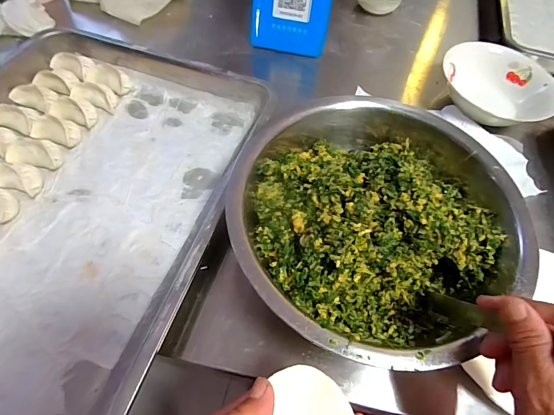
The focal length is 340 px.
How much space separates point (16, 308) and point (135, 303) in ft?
0.337

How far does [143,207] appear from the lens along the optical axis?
39.1 centimetres

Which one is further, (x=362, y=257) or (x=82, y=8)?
(x=82, y=8)

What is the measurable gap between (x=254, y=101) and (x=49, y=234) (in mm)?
288

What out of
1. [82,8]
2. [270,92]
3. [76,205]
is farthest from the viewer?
[82,8]

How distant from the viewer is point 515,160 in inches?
17.65

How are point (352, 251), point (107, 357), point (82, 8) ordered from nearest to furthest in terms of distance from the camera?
1. point (352, 251)
2. point (107, 357)
3. point (82, 8)

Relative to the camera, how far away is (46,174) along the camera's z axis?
0.400 m

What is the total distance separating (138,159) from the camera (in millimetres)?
428

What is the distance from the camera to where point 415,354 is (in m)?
0.248

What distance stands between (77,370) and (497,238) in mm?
404

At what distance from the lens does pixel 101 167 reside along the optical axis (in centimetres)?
41.9

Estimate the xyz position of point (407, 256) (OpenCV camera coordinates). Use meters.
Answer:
(0.118, 0.044, 0.300)

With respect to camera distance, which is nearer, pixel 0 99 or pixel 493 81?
pixel 0 99

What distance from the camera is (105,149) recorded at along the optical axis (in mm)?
432

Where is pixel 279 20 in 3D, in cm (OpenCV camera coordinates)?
(0.5, -29.6, 53.7)

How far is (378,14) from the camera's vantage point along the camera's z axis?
636 mm

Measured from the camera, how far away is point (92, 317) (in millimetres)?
325

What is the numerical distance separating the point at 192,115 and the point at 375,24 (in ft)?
1.305

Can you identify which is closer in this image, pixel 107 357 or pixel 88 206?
pixel 107 357

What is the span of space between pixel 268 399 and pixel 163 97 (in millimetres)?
417

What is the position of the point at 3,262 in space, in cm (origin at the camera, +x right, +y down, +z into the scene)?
(-26.7, 5.4, 34.9)

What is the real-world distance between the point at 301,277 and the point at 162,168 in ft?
0.763
